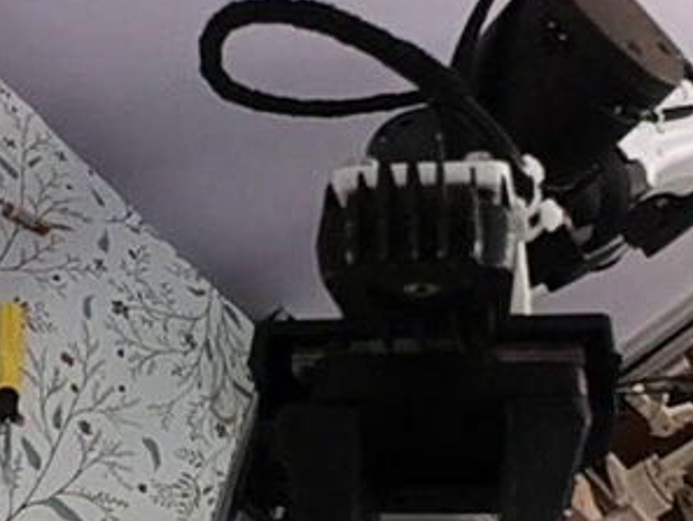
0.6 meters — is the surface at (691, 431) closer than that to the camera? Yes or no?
No.
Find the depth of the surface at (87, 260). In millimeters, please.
Around 643 millimeters.
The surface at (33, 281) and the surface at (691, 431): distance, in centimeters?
Around 120.6 centimeters.
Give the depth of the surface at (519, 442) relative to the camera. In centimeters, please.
Around 18.5 centimeters.
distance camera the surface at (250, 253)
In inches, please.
Around 32.4 inches.
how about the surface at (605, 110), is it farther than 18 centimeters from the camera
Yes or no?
Yes.
